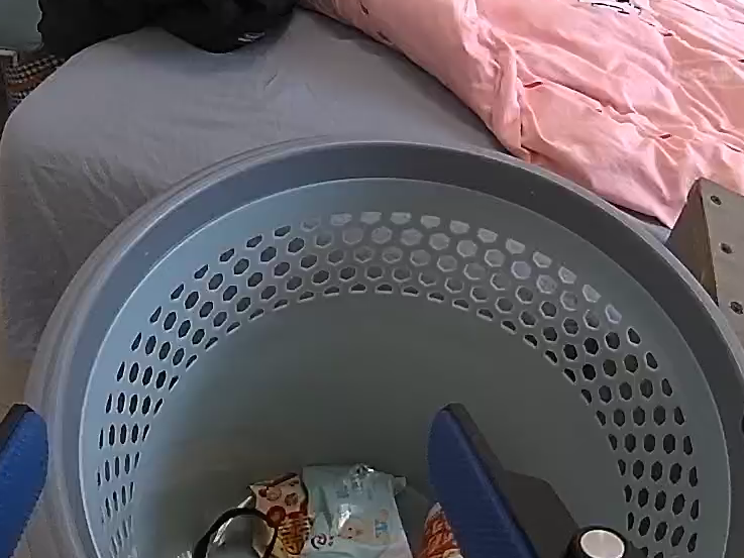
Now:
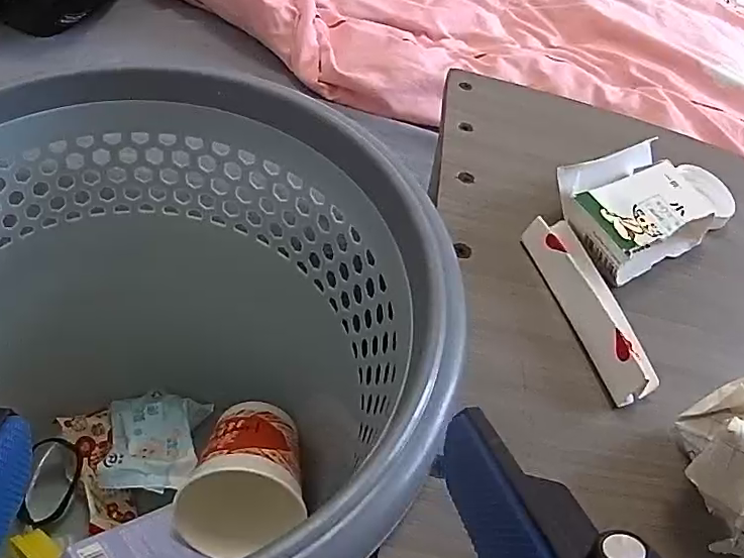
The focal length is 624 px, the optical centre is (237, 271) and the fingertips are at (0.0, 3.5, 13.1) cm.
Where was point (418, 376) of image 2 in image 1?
out of view
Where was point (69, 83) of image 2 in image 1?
[349, 154]
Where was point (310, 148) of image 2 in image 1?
[622, 268]
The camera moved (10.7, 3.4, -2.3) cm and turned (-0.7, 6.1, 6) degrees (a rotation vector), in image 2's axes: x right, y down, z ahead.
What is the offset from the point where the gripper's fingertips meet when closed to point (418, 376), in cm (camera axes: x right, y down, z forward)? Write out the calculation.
Match in image 1: out of view, so can't triangulate
Depth by eye ~ 17.5 cm
Right of the camera ~ 5.3 cm
Down from the camera ~ 3.1 cm
Offset = (right, down, depth) - fingertips = (5.3, 3.1, 17.5) - (0.0, 3.5, 13.1) = (5.3, -0.4, 4.4) cm
Between the fingers? no
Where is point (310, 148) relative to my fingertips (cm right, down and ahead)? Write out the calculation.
Match in image 1: (622, 268)
Lens distortion: too large to triangulate
Depth by eye ~ 27.4 cm
Right of the camera = (x - centre x) * depth / focal length = (310 - 237) * 27.4 / 624 = 3.2 cm
Down from the camera = (y - centre y) * depth / focal length = (148 - 271) * 27.4 / 624 = -5.4 cm
Offset = (right, down, depth) - fingertips = (3.2, -5.4, 27.4) - (0.0, 3.5, 13.1) = (3.2, -8.9, 14.3) cm
Between the fingers? no
